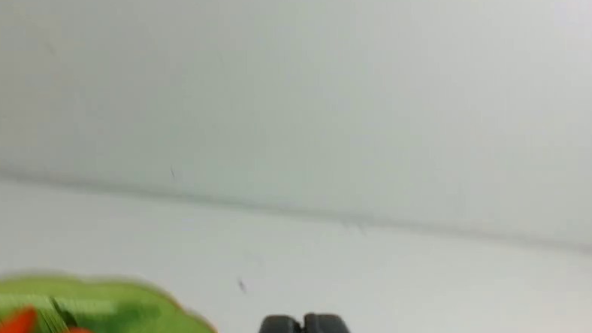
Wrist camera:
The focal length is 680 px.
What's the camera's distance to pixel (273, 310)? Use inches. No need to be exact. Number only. 18
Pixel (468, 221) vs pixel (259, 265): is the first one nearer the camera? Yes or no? no
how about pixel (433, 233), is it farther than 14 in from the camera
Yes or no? yes
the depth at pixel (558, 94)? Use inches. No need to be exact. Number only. 22
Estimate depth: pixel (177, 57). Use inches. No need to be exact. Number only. 22
